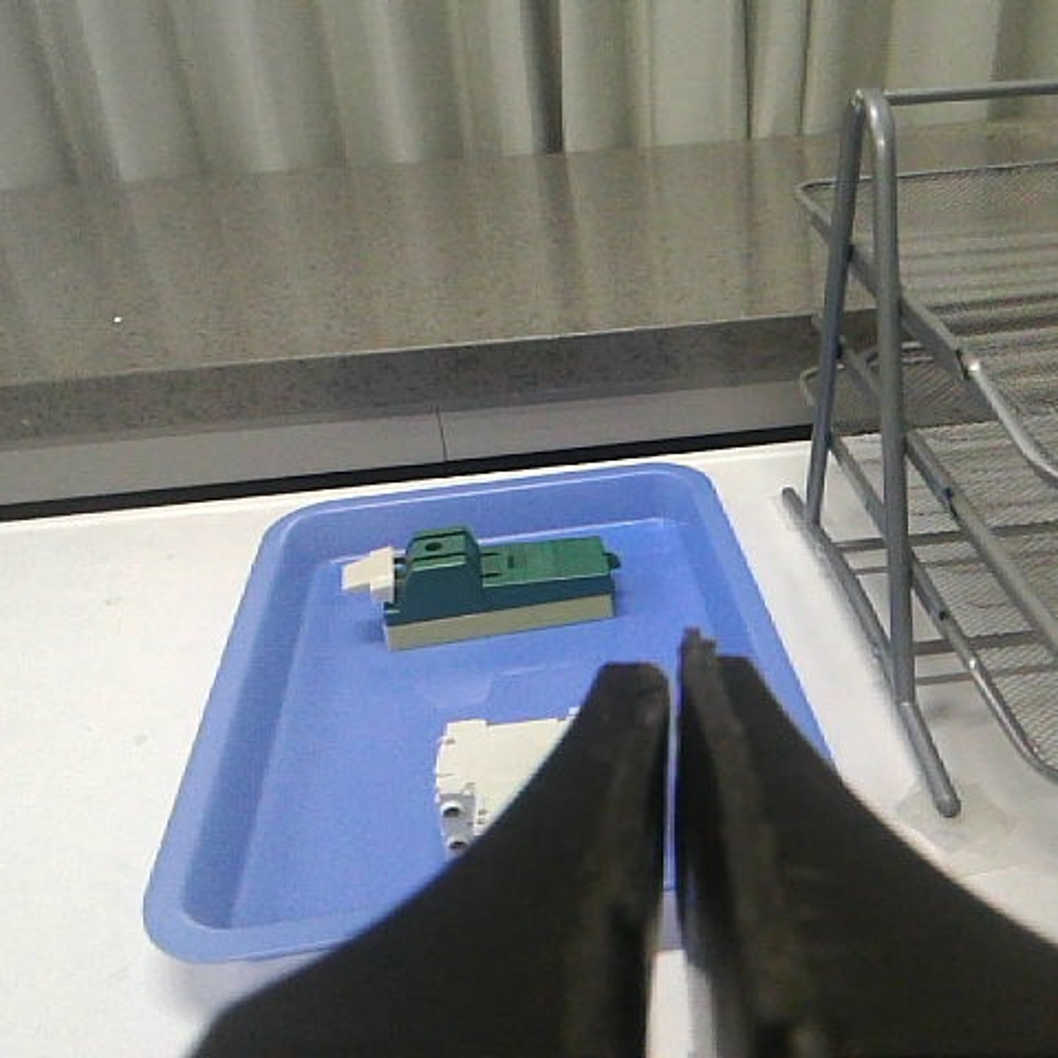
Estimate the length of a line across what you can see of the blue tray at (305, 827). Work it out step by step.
Real size: about 28.2 cm
Edges: (184, 778), (744, 563)
Apparent size = sqrt((744 - 184)^2 + (778 - 563)^2) = 600 px
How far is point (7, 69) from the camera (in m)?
1.146
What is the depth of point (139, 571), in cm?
65.6
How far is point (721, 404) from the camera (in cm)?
75.3
